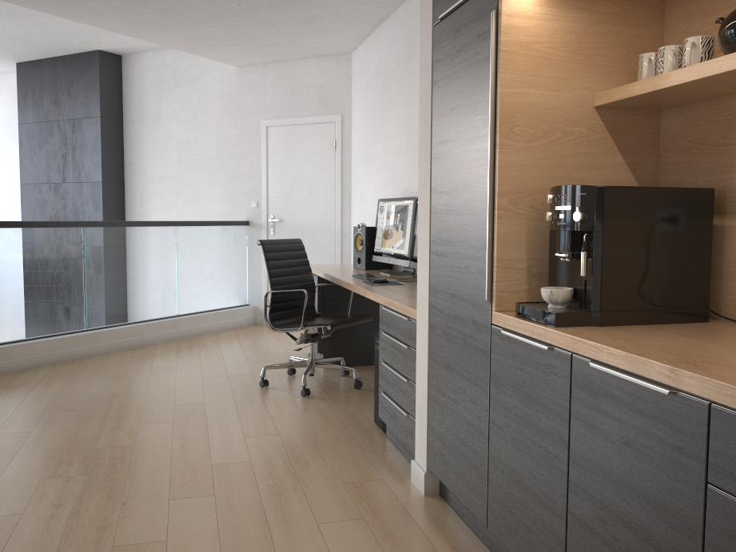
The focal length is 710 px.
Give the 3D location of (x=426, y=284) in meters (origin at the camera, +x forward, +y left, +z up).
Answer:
(2.90, -0.24, -0.04)

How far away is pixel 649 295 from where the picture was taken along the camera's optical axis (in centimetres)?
199

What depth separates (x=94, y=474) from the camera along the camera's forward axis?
318 centimetres

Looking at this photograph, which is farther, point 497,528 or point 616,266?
point 497,528

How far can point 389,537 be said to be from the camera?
2.55 m

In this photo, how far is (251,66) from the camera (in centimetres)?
734

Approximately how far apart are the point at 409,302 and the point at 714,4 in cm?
177

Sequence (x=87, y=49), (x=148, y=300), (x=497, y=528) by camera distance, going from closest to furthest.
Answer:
(x=497, y=528) < (x=148, y=300) < (x=87, y=49)

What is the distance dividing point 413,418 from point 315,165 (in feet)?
14.2

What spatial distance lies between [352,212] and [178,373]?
2.42 metres

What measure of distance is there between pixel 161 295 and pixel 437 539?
460 centimetres

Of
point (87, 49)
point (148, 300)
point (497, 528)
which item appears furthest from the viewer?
point (87, 49)

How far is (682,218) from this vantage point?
6.55 ft

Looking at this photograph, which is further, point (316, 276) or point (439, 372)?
point (316, 276)

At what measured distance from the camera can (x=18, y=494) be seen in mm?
2944

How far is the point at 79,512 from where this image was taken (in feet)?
9.09

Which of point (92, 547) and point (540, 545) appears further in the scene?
point (92, 547)

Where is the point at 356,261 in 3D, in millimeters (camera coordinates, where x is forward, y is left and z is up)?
(5443, 91, 111)

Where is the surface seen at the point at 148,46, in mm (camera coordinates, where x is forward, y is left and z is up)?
(7851, 2417, 2525)

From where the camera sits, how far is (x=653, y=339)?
5.79 ft

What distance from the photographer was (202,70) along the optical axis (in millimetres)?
7685

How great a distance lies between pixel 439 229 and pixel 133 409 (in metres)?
2.43

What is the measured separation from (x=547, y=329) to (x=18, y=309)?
15.1ft
